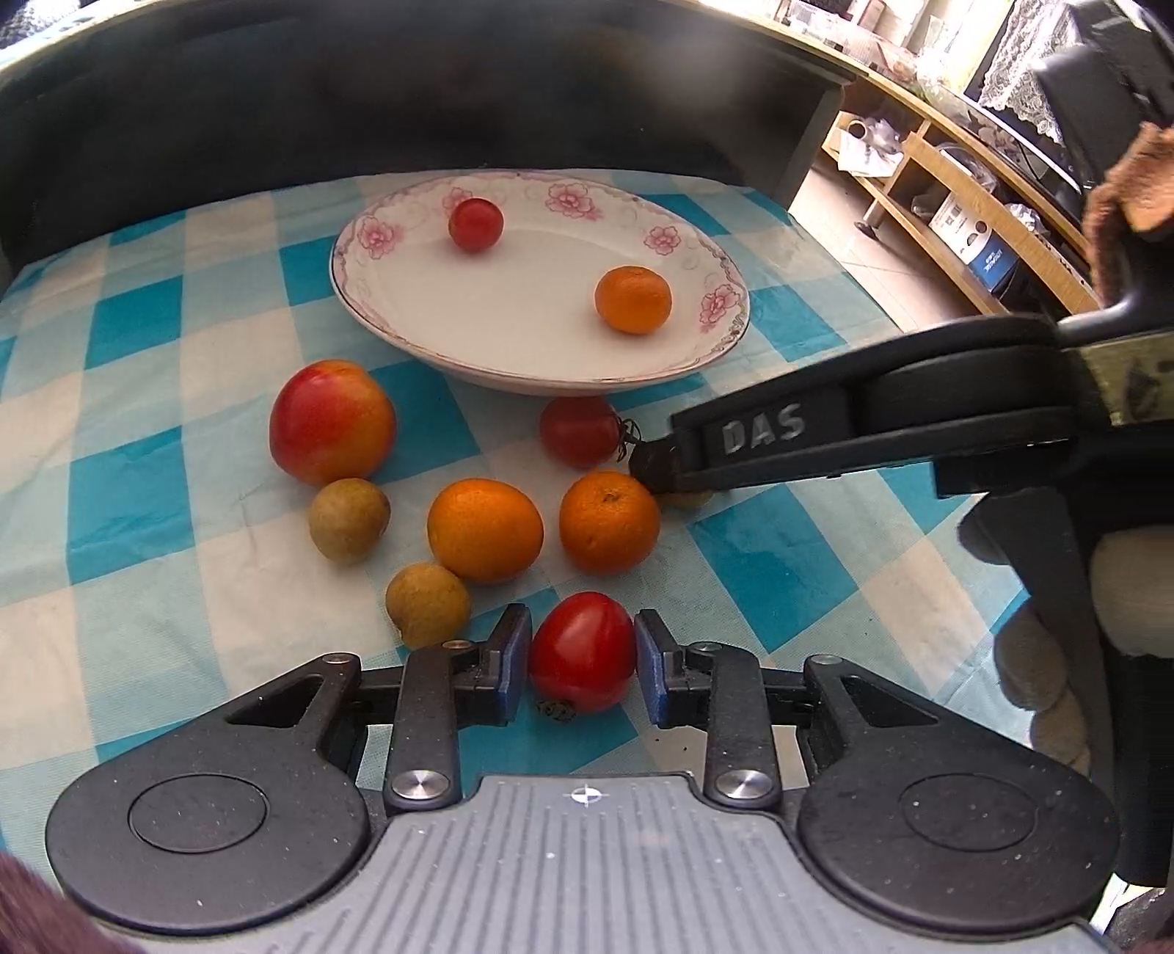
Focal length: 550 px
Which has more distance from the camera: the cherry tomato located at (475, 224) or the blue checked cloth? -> The cherry tomato.
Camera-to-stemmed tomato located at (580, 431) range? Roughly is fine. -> 0.19 m.
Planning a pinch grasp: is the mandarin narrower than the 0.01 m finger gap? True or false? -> False.
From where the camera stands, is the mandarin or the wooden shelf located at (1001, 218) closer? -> The mandarin.
